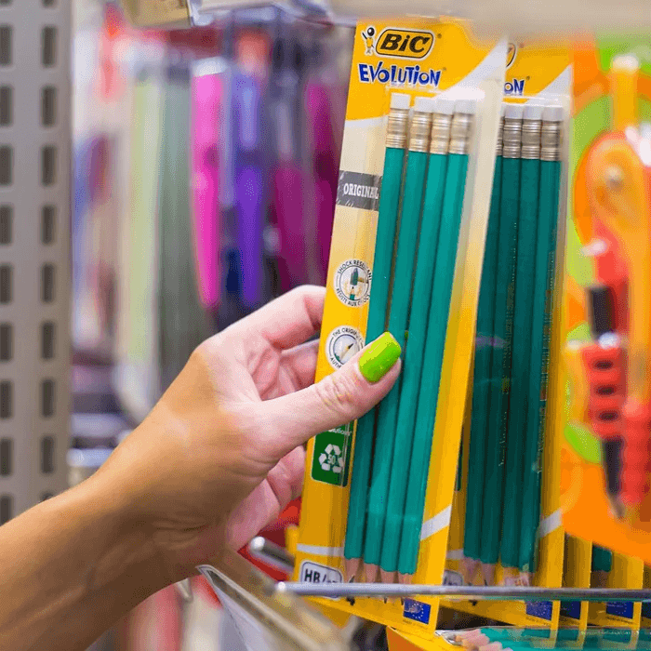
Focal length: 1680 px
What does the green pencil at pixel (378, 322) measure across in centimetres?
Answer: around 0.6 centimetres
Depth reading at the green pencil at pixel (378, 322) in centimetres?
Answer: around 62.6 centimetres
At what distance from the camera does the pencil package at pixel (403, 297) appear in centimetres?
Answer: around 62.0 centimetres
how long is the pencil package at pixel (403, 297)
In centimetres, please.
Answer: around 22.0 centimetres
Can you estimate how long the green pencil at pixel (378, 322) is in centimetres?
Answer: around 18.0 centimetres
